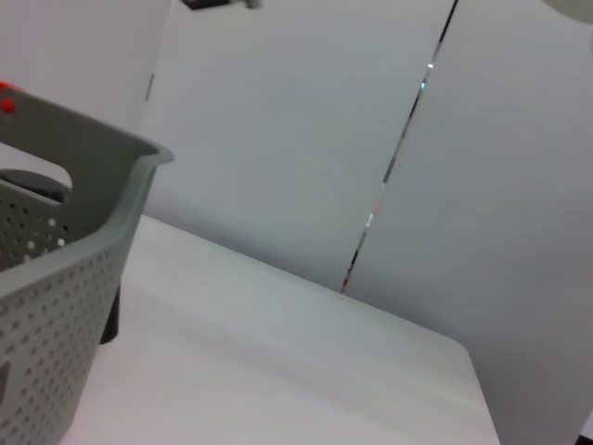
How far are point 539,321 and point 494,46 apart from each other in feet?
1.31

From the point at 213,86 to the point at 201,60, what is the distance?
0.04 m

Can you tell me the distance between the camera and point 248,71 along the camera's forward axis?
848mm

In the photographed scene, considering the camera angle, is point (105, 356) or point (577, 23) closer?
point (105, 356)

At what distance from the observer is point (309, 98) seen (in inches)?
33.13

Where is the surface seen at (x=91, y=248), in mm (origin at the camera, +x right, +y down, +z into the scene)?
(-91, 12, 250)

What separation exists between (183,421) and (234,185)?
511 mm

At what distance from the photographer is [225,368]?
50.5 centimetres

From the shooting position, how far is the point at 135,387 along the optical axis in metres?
0.43

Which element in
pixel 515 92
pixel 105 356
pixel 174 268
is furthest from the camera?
pixel 515 92

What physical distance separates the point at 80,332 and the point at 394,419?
33.7 cm

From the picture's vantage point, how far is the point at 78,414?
14.92 inches

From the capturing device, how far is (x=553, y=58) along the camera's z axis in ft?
2.57

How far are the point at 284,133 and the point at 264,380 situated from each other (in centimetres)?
44.3

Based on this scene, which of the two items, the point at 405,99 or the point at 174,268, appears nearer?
the point at 174,268

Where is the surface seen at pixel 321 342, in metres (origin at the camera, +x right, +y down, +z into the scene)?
(0.028, 0.135, 0.638)

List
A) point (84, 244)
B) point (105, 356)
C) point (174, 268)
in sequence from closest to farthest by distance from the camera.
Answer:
point (84, 244)
point (105, 356)
point (174, 268)

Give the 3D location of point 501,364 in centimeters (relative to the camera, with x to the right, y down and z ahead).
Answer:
(30.8, 21.4, 85.8)

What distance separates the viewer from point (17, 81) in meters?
0.59

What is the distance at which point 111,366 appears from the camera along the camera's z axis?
447mm

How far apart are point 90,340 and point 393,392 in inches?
14.04

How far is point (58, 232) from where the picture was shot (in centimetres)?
37.5
